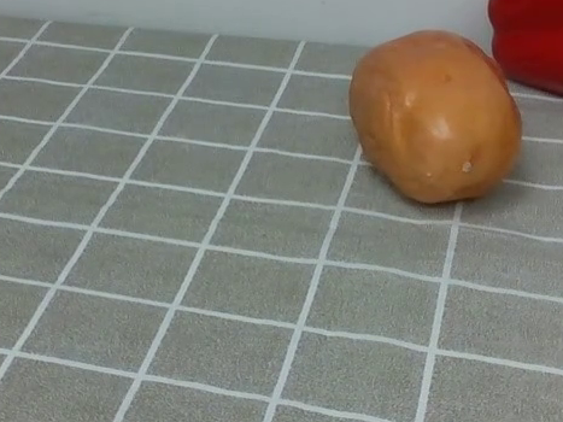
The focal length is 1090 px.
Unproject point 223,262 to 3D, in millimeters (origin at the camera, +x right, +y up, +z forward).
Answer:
(-22, -20, 417)

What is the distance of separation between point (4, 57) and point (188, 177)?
15.7cm

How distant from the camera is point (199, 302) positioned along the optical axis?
396 millimetres

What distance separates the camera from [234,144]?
1.625 feet

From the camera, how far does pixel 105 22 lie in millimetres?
609

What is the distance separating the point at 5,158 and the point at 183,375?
16.8 centimetres

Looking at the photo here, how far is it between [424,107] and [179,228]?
108 millimetres

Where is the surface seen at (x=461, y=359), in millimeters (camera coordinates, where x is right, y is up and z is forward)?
(61, -51, 373)

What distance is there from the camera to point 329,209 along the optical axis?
0.452m

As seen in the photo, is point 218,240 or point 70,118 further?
point 70,118

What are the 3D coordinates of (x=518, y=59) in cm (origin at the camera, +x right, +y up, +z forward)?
(11.4, 7.3, 53.9)

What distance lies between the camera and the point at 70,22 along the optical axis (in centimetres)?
60.4

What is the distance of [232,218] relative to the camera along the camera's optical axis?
443mm

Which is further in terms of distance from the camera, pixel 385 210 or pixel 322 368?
pixel 385 210

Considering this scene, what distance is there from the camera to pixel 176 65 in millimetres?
564

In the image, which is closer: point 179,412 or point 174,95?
point 179,412

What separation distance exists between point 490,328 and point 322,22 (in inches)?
10.01

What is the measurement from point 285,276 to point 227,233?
0.121 feet

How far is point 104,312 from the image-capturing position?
1.274 feet

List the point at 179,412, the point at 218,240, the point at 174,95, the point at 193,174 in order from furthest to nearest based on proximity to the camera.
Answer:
the point at 174,95 > the point at 193,174 > the point at 218,240 > the point at 179,412

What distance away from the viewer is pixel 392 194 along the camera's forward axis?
462mm

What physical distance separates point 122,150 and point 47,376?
0.506ft

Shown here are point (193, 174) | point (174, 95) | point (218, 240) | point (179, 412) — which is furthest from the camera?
point (174, 95)
